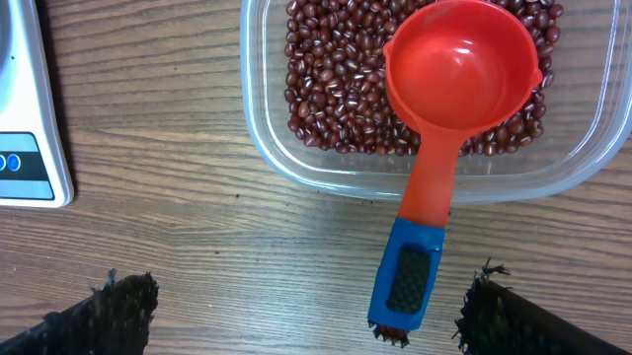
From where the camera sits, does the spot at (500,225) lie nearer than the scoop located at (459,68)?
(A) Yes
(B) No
B
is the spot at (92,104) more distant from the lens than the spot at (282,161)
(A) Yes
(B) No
A
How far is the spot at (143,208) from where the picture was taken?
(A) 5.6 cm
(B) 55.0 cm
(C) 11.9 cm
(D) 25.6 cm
D
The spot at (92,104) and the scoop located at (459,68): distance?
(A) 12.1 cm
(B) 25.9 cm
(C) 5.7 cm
B
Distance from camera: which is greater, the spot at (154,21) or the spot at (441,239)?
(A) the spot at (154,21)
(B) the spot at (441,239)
A
